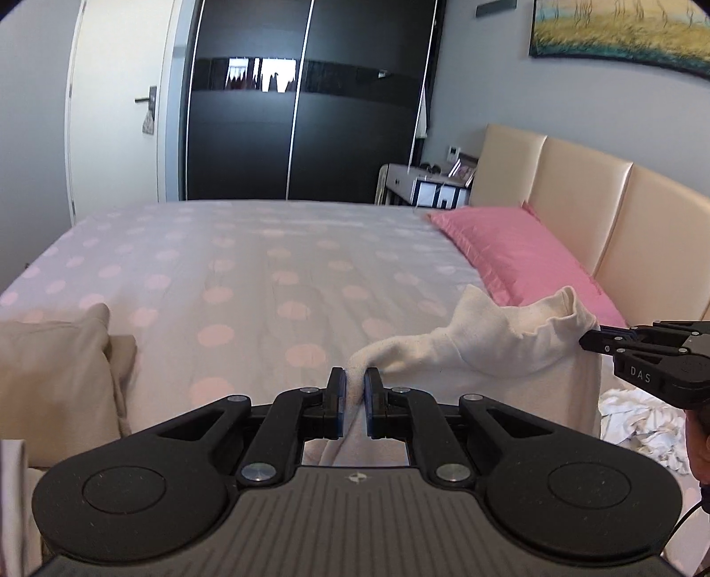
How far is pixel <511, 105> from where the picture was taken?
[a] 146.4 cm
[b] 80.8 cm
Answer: [a] 146.4 cm
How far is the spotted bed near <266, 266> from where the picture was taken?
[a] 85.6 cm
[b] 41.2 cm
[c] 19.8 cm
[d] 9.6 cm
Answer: [a] 85.6 cm
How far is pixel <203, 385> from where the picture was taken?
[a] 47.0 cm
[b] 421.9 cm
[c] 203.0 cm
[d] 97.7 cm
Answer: [a] 47.0 cm
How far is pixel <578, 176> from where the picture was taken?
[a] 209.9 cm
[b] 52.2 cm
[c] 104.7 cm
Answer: [c] 104.7 cm
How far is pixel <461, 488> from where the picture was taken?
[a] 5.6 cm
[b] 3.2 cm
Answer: [a] 5.6 cm
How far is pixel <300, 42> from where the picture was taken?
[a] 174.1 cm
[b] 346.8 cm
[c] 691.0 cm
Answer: [a] 174.1 cm
